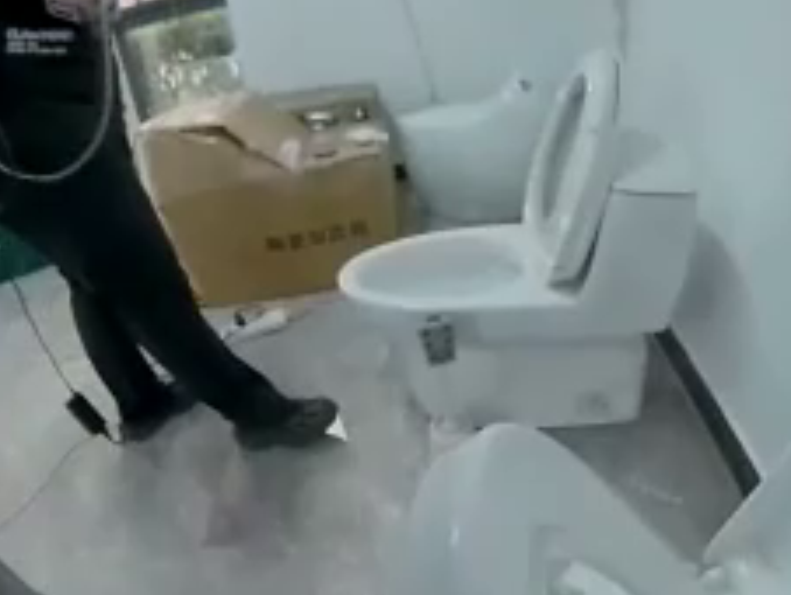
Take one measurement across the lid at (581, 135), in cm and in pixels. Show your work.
True size: about 42.6 cm
Opposite edges: (542, 274), (605, 55)
Size in pixels = sqrt((605 - 542)^2 + (274 - 55)^2) = 228 px
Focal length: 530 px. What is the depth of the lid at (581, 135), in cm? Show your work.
Distance = focal length * true size / size in pixels = 530 * 42.6 / 228 = 99.0 cm
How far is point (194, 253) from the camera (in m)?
1.615
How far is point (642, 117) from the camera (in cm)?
140.5
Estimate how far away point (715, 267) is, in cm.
112.3
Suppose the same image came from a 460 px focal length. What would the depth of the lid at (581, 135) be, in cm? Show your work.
Distance = focal length * true size / size in pixels = 460 * 42.6 / 228 = 85.9 cm
